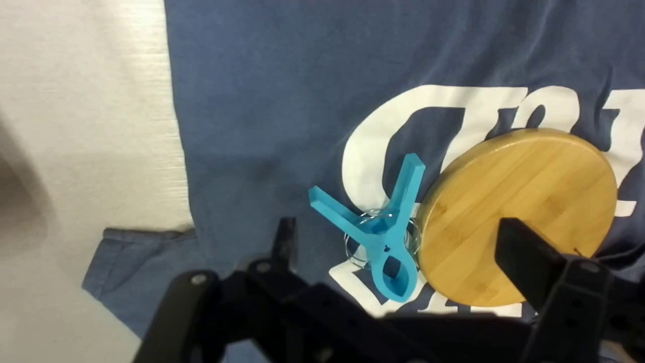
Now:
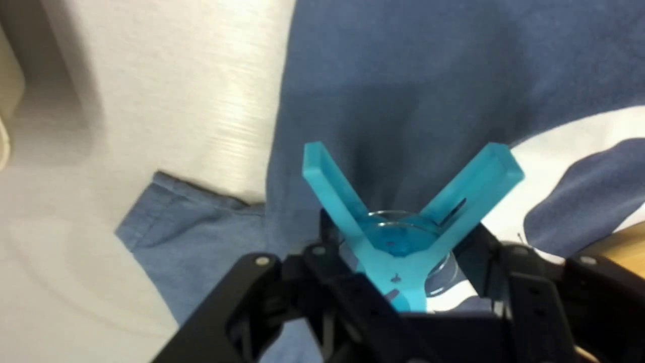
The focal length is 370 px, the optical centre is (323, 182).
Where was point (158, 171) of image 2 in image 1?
[106, 228]
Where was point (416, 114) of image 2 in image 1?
[273, 134]
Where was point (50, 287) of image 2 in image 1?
[37, 362]
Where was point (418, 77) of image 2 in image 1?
[263, 112]
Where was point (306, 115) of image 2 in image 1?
[201, 156]
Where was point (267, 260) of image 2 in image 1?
on the gripper
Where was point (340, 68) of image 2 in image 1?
[212, 120]
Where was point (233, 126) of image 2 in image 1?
[153, 179]
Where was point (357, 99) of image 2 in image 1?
[231, 136]
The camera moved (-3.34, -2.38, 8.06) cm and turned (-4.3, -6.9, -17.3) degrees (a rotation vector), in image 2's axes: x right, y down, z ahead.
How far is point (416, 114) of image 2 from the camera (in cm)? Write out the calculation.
Same point in image 1: (273, 134)
Lens distortion: small
Without the rotation = (273, 134) rotated by (4.3, 6.9, 17.3) degrees = (338, 100)
Shift in x = 338 - 416 = -78 px
Pixels from centre = 338 - 323 = 15 px
Depth = (focal length · move right - pixels from centre · move ahead) / shift = (370 · (-3.34) - 15 · 8.06) / (-78) = (-1235.8 - 120.9) / (-78) = -1356.7 / (-78) = 17.4 cm
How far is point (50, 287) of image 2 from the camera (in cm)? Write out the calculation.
Same point in image 1: (37, 362)
Lens distortion: small
Without the rotation = (37, 362) rotated by (4.3, 6.9, 17.3) degrees = (76, 240)
Shift in y = 240 - 287 = -47 px
Pixels from centre = 240 - 182 = 58 px
Depth = (focal length · move down - pixels from centre · move ahead) / shift = (370 · (-2.38) - 58 · 8.06) / (-47) = (-880.6 - 467.48) / (-47) = -1348.08 / (-47) = 28.7 cm
